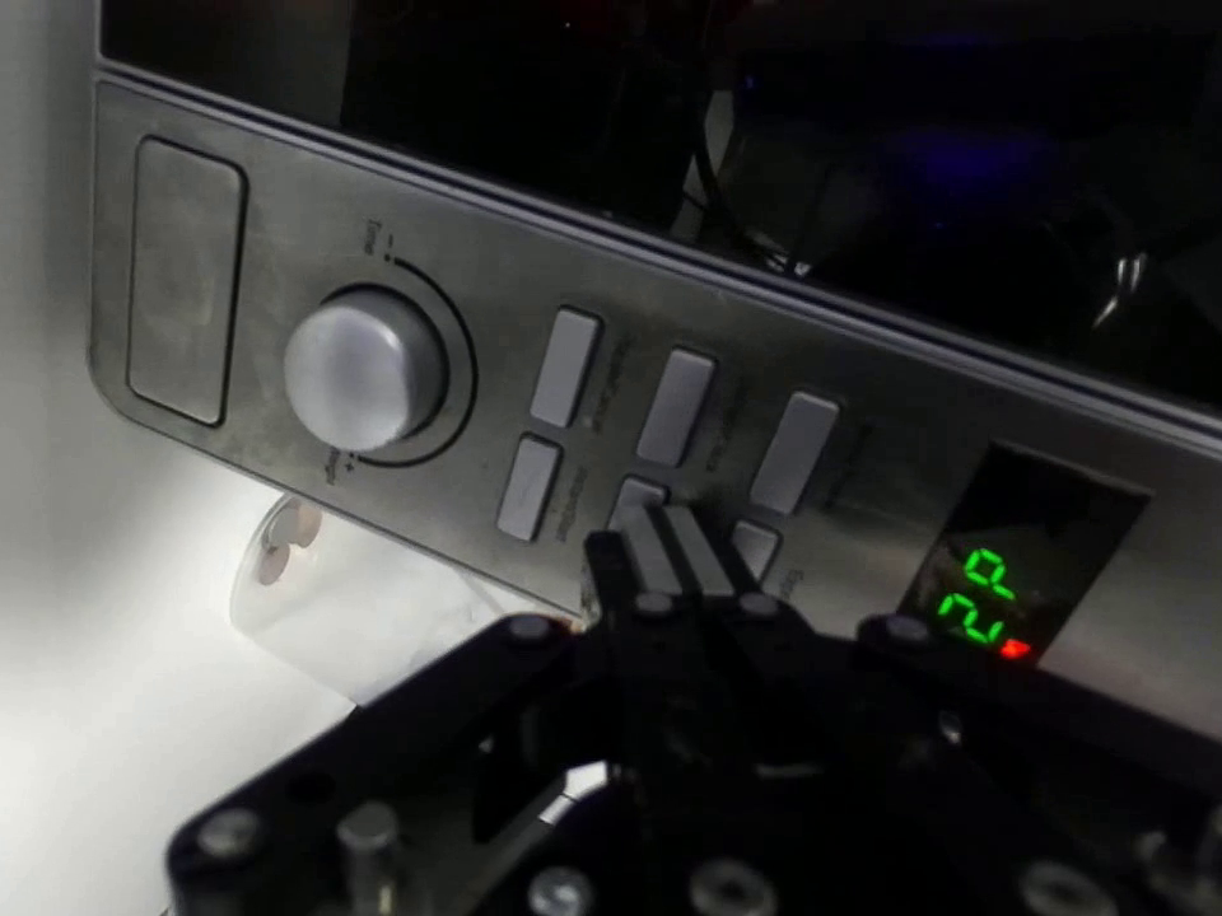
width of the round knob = 1.4 inches
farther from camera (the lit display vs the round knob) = the round knob
